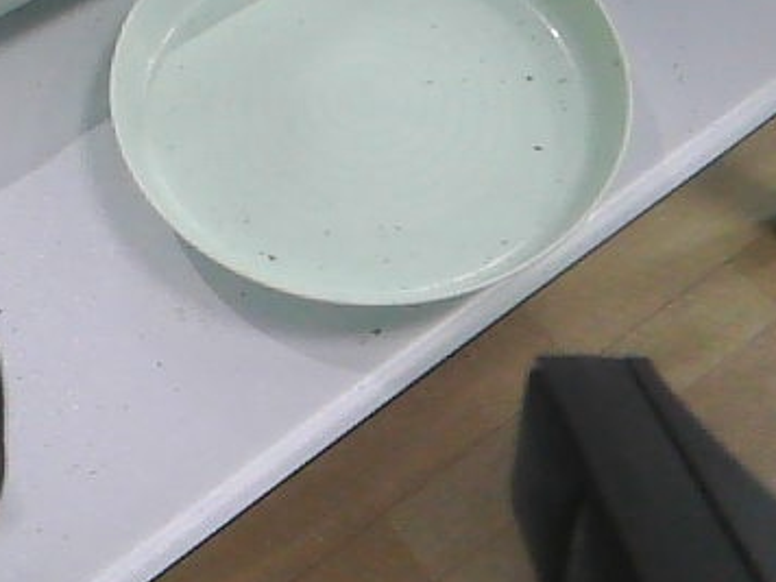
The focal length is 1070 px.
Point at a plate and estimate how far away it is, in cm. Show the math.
Location: (369, 88)
Edge pixels: (112, 98), (628, 98)
Span in the image = 628 − 112 = 516 px
True span ≈ 18.3 cm
Depth = focal length × true span ÷ span in the image = 1070 × 18.3 ÷ 516 = 37.9 cm
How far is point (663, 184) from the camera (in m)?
0.381
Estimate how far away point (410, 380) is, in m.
0.347
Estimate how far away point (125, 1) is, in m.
0.431
